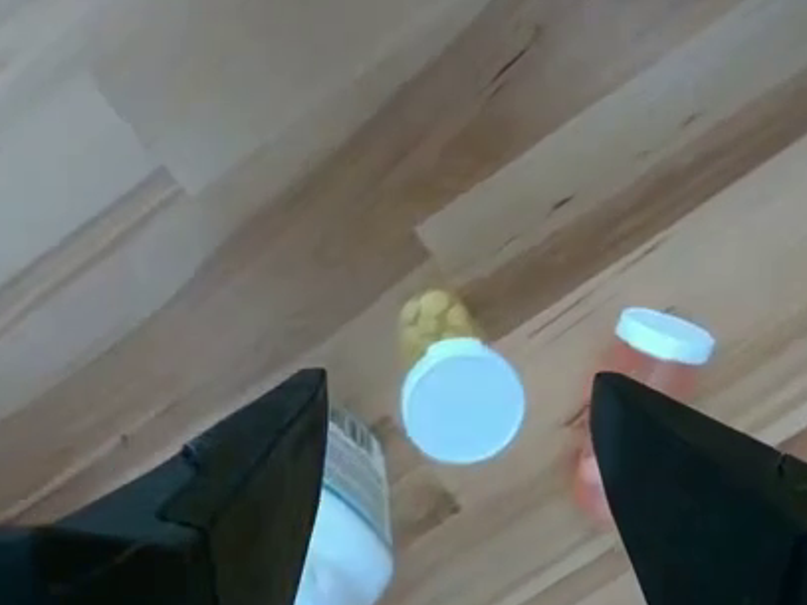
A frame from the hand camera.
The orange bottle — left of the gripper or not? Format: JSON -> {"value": false}
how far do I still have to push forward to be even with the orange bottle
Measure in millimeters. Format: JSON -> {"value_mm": 66}
